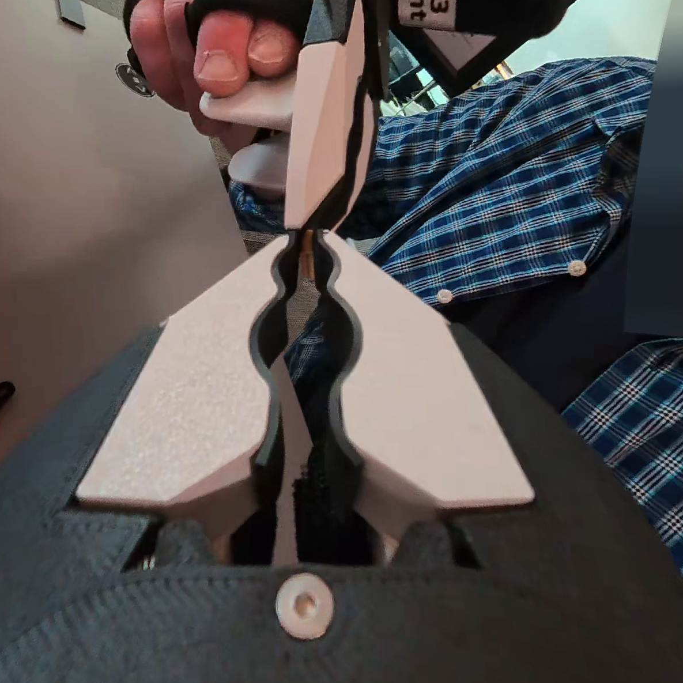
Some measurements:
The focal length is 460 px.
Q1. does point (x=391, y=682) exceed 100 mm in distance from the camera
A1. No.

Q2. does point (x=176, y=19) exceed 80 mm in distance from the camera
A2. Yes.

Q3. does point (x=586, y=31) exceed 4000 mm in distance from the camera
A3. No.

